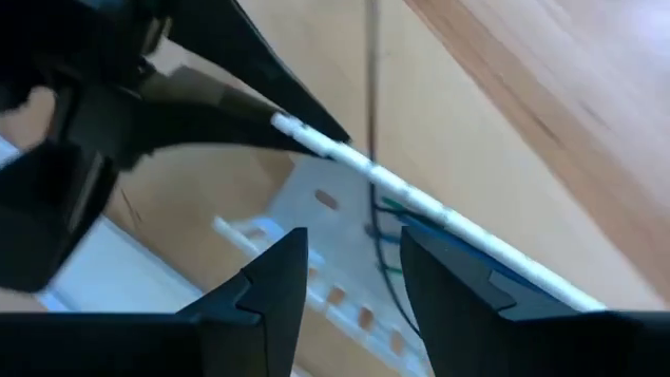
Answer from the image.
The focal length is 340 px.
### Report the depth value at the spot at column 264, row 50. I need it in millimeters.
The camera is 108 millimeters from the spot at column 264, row 50.

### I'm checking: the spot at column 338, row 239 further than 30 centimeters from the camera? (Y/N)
N

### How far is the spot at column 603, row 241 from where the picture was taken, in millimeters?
142 millimeters, roughly.

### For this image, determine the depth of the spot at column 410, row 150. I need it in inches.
6.3 inches or so.

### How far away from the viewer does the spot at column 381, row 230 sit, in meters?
The spot at column 381, row 230 sits about 0.158 meters away.

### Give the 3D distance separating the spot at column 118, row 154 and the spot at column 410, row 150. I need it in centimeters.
Estimated: 11.7 centimeters.

